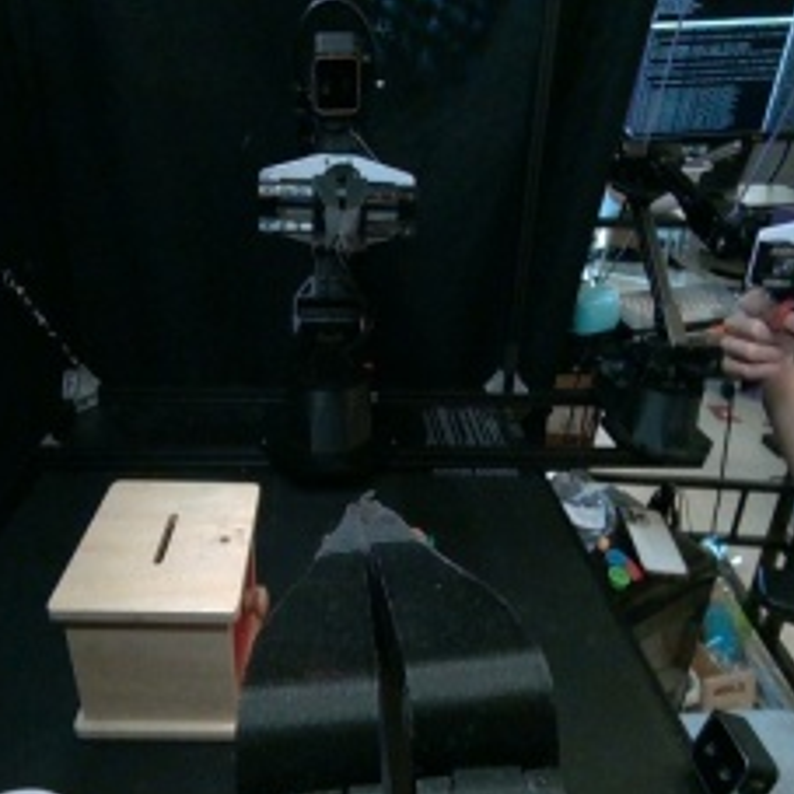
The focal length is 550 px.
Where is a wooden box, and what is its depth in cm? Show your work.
Location: (148, 599)
Edge pixels: (50, 605), (239, 613)
Size in the image = sqrt((239 - 50)^2 + (613 - 605)^2) = 189 px
Real size: about 14.2 cm
Depth = focal length * real size / size in the image = 550 * 14.2 / 189 = 41.3 cm
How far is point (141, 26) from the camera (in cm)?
73.7
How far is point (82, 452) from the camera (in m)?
0.745
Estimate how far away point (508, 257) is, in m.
0.865
